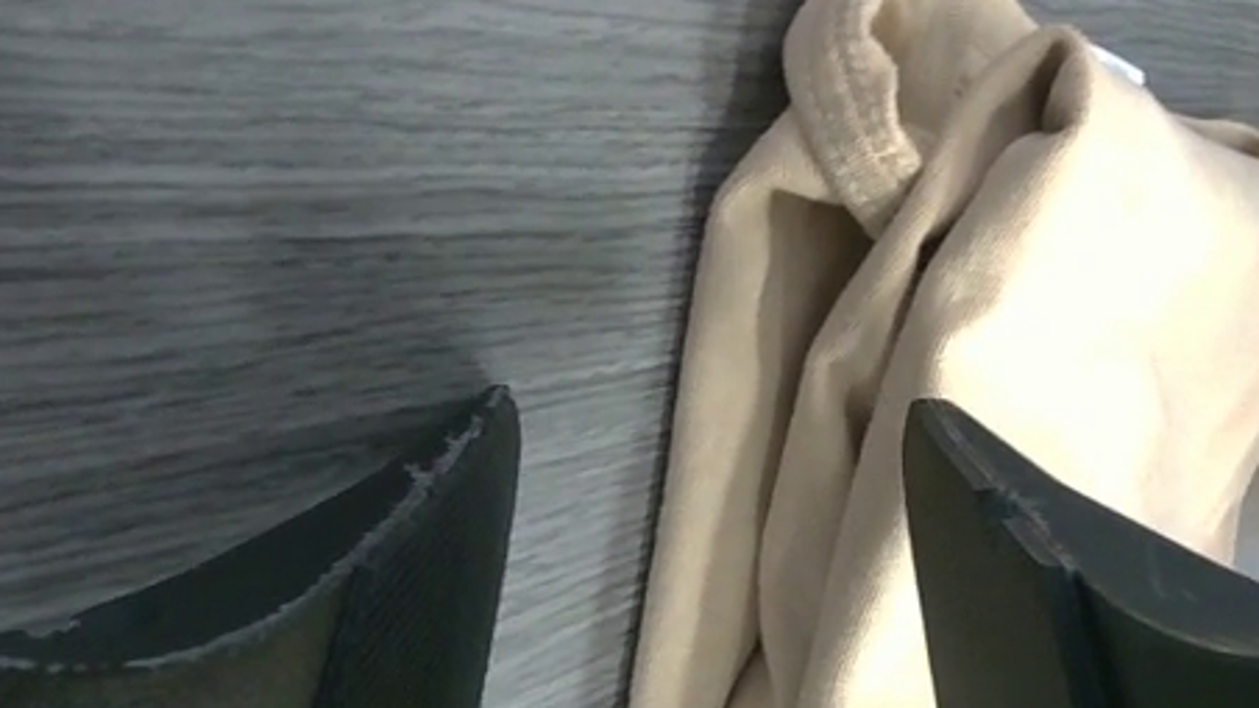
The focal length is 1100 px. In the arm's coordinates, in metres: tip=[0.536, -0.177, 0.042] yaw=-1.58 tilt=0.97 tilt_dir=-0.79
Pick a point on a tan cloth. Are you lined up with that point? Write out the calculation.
Tan cloth: pixel (1118, 294)
Where the gripper would land if lowered vertically: (608, 374)
Gap right in the picture ≈ 0.087 m
Gap up in the picture ≈ 0.003 m
Picture right, in the arm's axes = (cos(yaw), sin(yaw)) = (cos(-1.58), sin(-1.58)) = (-0.009, -1.000)
Picture up, in the arm's axes = (-sin(yaw), cos(yaw)) = (1.000, -0.009)
Move = gap right · picture right + gap up · picture up = 0.087 · (-0.009, -1.000) + 0.003 · (1.000, -0.009) = (0.002, -0.087) m
Goal = tip + move = (0.536, -0.177) + (0.002, -0.087) = (0.538, -0.264) m
Length of the move = √(0.002² + (-0.087)²) = 0.087 m
Lined up (within 0.02 m)? 0.087 ≥ 0.02, so no
